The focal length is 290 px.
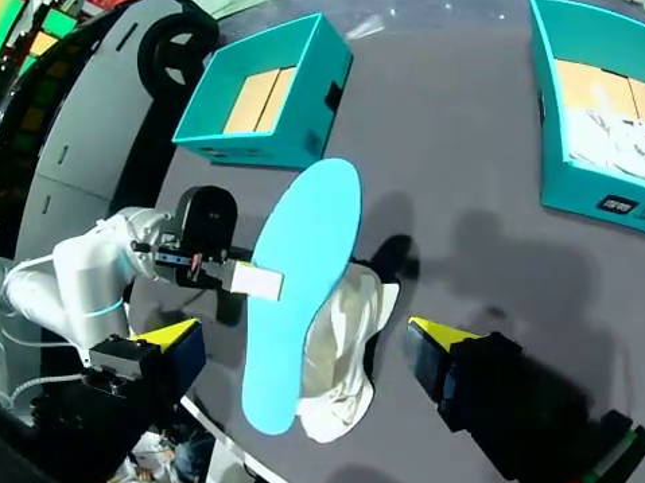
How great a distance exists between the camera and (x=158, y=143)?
2202 millimetres

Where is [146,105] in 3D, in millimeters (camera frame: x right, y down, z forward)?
(-1560, -1197, 1974)

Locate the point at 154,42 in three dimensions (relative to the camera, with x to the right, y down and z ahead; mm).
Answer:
(-1507, -1799, 1783)

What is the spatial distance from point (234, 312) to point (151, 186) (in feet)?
7.581

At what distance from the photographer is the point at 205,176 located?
72.9cm

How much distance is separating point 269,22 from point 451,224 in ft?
9.927

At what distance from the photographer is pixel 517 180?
344 millimetres

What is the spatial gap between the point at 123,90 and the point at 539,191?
273.0cm

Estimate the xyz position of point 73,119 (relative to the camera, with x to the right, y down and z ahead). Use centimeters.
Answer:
(-196.9, -94.5, 145.7)

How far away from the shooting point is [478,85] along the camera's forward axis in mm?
391

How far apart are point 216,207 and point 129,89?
2.488 metres

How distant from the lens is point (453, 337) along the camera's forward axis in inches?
3.43

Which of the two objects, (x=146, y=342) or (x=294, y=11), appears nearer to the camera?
(x=146, y=342)

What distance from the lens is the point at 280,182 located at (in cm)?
57.7

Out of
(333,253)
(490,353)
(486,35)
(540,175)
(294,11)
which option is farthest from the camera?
(294,11)

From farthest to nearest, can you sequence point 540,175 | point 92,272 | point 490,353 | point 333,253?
1. point 540,175
2. point 92,272
3. point 333,253
4. point 490,353

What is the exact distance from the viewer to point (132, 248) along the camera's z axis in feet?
0.856

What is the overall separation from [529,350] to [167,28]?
3.140m

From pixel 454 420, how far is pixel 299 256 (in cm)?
17.6

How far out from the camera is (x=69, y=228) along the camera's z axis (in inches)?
66.45

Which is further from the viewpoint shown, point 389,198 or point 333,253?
point 389,198

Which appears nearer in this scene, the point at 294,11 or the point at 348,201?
the point at 348,201

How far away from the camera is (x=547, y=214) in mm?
314
